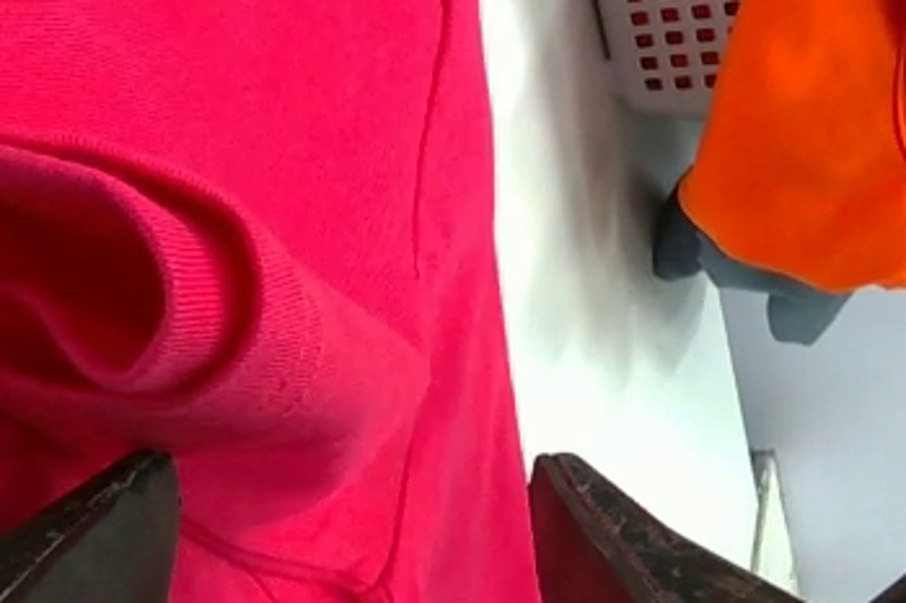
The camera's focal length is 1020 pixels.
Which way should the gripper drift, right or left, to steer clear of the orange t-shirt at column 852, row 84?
Left
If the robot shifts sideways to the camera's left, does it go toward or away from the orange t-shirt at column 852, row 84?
Away from
